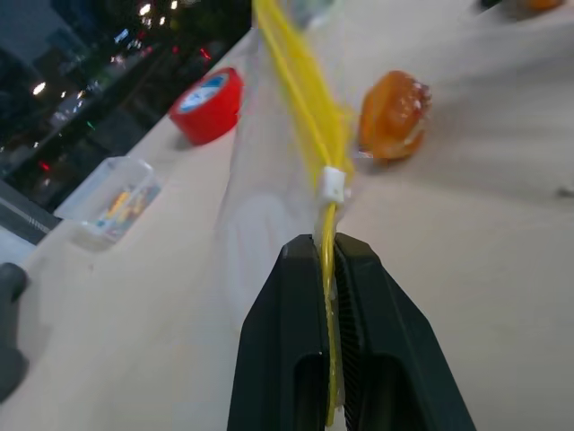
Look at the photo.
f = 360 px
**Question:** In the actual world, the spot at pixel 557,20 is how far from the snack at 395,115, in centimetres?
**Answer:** 15.3 cm

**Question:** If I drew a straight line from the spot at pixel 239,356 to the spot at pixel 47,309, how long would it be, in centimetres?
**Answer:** 39.4 cm

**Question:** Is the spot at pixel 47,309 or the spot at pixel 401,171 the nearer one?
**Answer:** the spot at pixel 401,171

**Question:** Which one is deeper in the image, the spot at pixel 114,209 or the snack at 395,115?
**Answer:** the spot at pixel 114,209

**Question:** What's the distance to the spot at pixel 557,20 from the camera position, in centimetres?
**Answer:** 25.5 cm

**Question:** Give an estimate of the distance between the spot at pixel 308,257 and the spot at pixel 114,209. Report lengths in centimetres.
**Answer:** 41.4 cm

